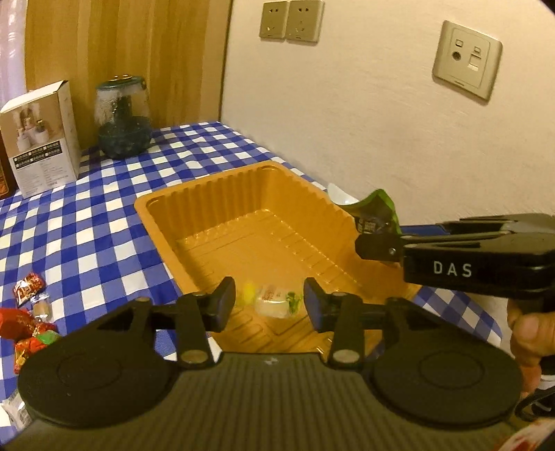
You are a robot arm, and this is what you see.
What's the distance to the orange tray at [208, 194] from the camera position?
approx. 32.6 cm
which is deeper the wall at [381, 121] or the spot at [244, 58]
the spot at [244, 58]
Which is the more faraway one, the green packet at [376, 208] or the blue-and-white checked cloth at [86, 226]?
the blue-and-white checked cloth
